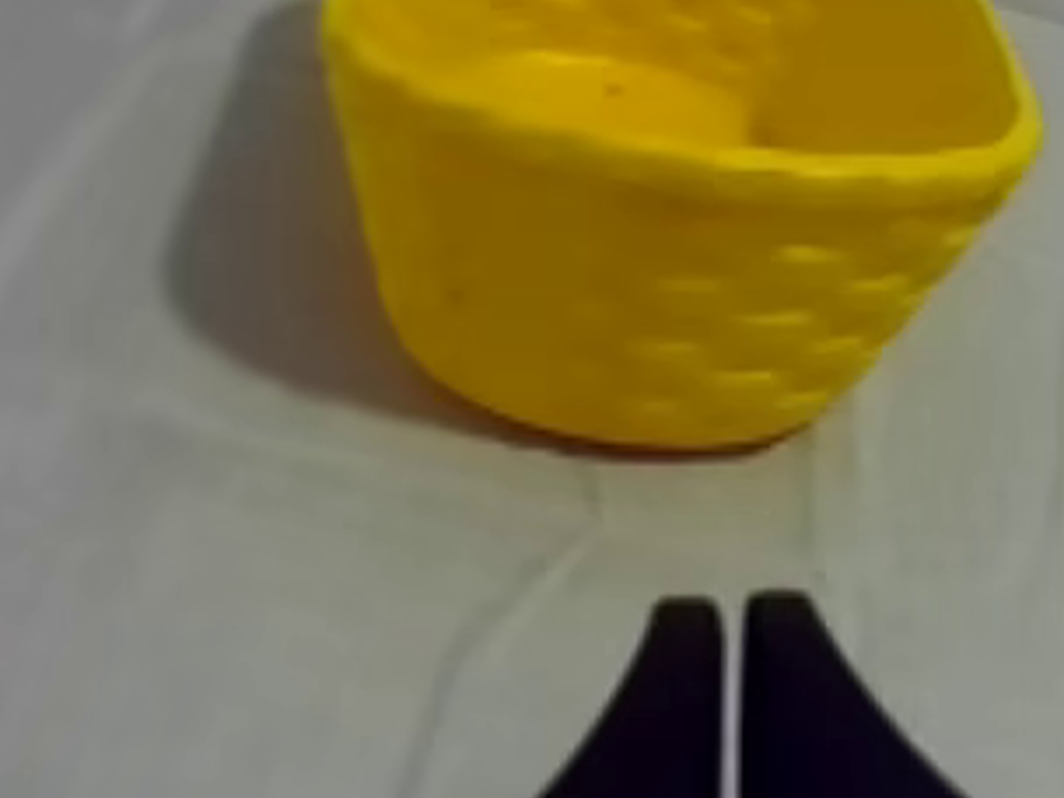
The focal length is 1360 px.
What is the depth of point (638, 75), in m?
0.519
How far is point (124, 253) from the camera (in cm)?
39.8
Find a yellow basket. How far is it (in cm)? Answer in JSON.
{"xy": [684, 99], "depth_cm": 51.8}
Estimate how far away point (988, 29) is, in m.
0.385
